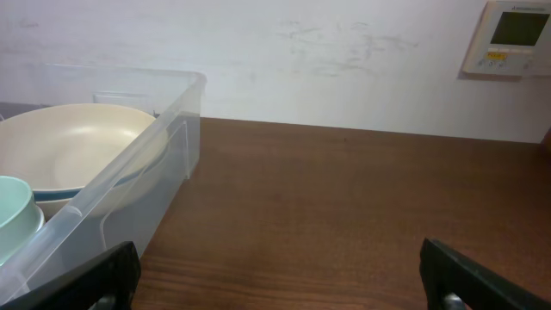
Which has the lower depth value, the surface at 393,148 or the surface at 24,172?
Answer: The surface at 24,172
How much more distant than the surface at 503,289 is the surface at 442,72?
Answer: 48 centimeters
How far is the surface at 46,15 from me, looking through this camera?
Answer: 55 centimeters
What distance separates the surface at 331,257 from the camera?
Answer: 31 centimeters
